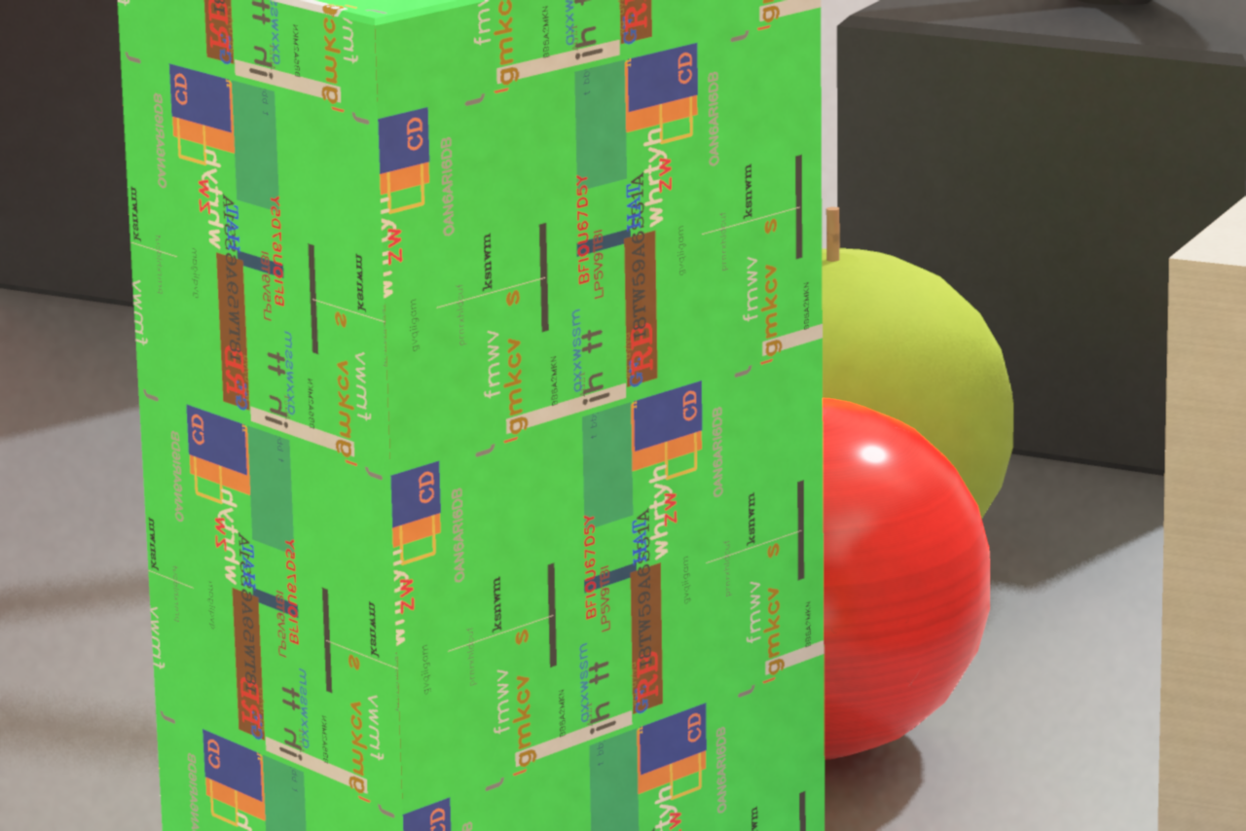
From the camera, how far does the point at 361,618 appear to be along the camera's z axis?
673 millimetres

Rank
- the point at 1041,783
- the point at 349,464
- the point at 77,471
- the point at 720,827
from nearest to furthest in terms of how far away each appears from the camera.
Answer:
the point at 349,464
the point at 720,827
the point at 1041,783
the point at 77,471

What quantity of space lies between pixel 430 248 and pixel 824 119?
582mm

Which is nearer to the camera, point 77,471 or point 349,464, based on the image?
point 349,464

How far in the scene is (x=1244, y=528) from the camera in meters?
0.677

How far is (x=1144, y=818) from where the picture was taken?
775mm

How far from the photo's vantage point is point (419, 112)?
0.648 m

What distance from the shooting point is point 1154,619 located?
865 millimetres

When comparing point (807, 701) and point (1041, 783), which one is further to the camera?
point (1041, 783)

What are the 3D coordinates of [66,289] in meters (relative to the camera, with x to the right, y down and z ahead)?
(-0.132, -0.030, 1.078)

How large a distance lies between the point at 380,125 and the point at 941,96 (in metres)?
0.314

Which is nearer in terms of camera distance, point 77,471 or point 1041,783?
point 1041,783

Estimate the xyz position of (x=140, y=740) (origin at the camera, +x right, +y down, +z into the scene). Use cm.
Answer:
(-8.6, 5.8, 81.6)

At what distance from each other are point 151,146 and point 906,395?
209 mm

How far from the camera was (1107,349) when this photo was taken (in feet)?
3.083

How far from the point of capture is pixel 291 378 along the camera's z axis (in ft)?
2.206

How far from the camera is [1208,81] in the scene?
0.912 meters

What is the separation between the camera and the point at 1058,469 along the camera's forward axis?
0.949 metres

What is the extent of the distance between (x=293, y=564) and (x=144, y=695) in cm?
16.2

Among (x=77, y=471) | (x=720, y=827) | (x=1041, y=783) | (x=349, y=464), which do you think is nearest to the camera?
(x=349, y=464)

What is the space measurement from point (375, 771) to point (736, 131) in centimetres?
11.1

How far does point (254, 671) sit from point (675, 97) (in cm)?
10.9

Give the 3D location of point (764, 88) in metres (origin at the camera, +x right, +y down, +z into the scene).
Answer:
(0.022, -0.050, 0.696)
